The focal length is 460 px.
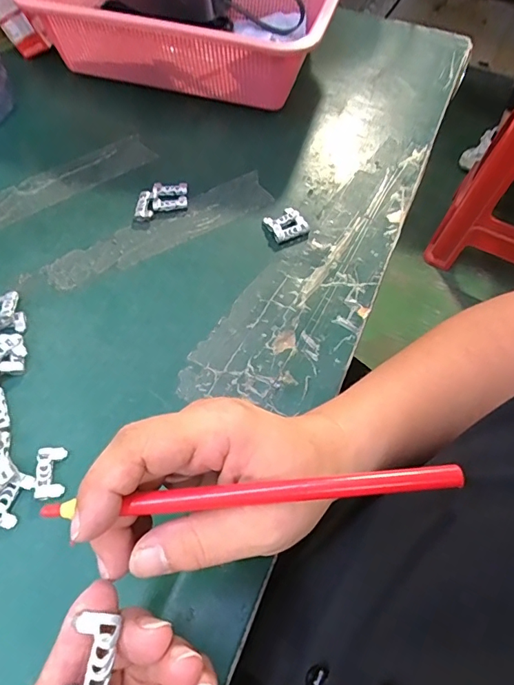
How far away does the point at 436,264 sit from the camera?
4.557ft

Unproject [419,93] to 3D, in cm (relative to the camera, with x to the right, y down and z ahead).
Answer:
(17.6, -27.0, 50.2)

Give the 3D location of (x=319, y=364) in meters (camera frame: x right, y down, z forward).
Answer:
(0.044, 0.015, 0.327)

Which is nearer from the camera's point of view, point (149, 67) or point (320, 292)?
point (320, 292)

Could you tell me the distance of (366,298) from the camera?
0.36 meters

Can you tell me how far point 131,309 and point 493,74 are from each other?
1950 mm

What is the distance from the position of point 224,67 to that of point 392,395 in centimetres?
35.4

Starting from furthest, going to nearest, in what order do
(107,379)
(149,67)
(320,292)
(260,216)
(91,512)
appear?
(149,67) → (260,216) → (320,292) → (107,379) → (91,512)

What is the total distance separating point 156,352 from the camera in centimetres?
32.9

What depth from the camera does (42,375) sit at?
31.7 centimetres

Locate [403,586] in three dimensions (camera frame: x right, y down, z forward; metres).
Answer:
(0.058, 0.096, 0.183)

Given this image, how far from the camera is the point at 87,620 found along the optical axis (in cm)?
17.2

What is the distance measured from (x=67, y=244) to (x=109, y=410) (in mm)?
156

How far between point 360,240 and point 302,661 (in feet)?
1.00

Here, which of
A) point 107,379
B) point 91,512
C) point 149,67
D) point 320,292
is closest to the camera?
point 91,512

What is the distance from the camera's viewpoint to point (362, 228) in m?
0.40

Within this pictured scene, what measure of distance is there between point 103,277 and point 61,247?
0.160 feet

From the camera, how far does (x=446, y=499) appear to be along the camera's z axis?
192mm

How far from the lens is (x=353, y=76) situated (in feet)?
1.70

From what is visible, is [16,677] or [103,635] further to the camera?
[16,677]

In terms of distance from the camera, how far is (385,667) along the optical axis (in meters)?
0.17

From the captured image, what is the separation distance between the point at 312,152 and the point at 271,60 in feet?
0.29

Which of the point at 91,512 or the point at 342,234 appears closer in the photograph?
the point at 91,512
